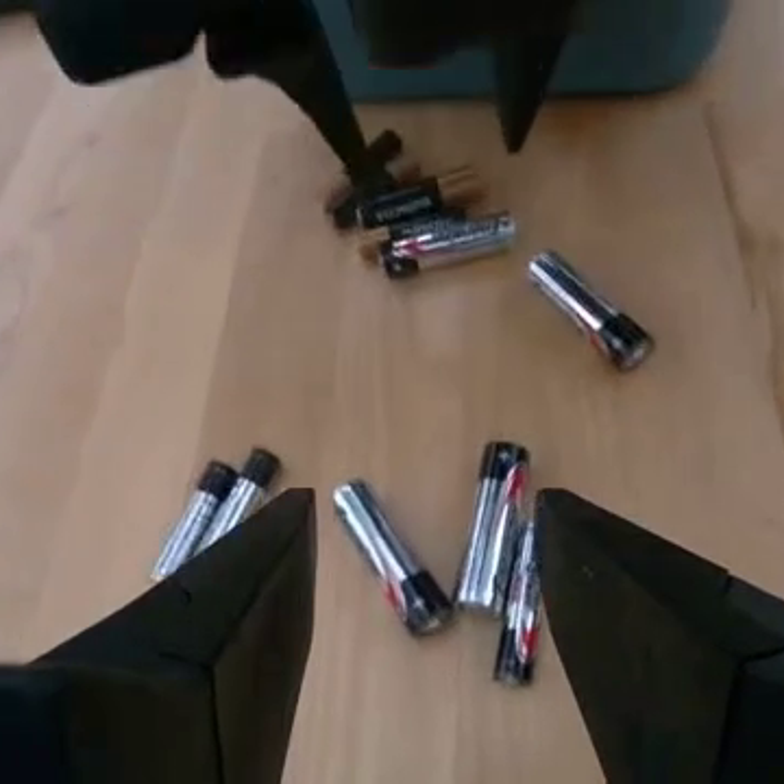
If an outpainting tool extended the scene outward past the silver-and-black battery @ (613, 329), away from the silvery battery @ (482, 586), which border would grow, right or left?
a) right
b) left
a) right
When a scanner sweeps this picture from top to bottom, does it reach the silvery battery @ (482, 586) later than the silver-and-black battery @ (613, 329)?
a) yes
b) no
a) yes
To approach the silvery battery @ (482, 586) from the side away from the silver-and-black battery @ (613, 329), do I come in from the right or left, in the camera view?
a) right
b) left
b) left
